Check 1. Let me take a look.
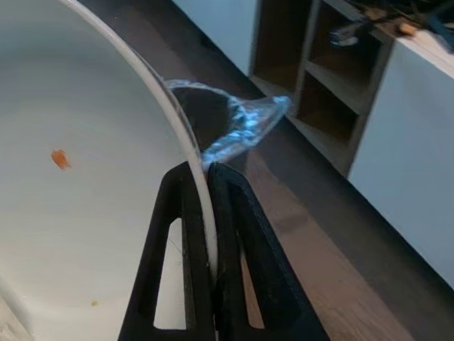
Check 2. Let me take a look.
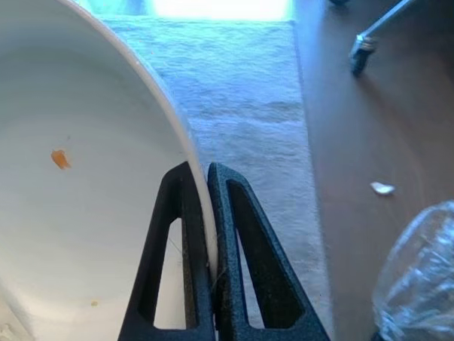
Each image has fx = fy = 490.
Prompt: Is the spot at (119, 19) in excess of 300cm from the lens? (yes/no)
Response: no

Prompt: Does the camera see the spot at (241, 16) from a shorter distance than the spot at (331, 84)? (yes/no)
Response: no

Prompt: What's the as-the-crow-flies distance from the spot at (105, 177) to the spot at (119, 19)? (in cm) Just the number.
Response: 152.9

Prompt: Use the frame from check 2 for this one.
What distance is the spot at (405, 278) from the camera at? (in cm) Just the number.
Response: 67.5

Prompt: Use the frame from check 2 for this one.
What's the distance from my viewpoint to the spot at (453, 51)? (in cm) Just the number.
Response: 154.2

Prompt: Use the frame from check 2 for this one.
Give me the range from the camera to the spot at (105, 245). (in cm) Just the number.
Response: 17.2

